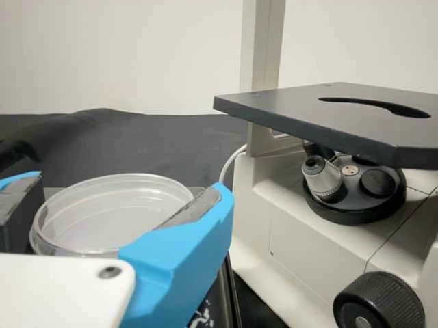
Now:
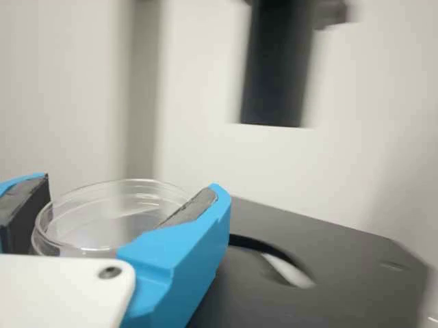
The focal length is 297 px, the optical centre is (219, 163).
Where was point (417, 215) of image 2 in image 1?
out of view
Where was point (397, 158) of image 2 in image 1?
out of view
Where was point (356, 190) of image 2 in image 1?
out of view
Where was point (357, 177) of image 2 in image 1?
out of view
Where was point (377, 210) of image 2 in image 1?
out of view
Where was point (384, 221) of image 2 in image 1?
out of view
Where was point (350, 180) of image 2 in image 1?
out of view
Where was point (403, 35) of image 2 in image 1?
out of view
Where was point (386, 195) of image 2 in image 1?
out of view
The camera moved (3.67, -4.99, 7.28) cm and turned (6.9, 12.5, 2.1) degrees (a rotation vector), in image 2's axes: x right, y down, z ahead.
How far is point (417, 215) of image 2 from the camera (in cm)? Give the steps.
In image 1: out of view, so can't triangulate
Estimated depth ≈ 33.0 cm
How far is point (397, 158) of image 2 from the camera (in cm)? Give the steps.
In image 1: out of view, so can't triangulate
Estimated depth ≈ 33.1 cm
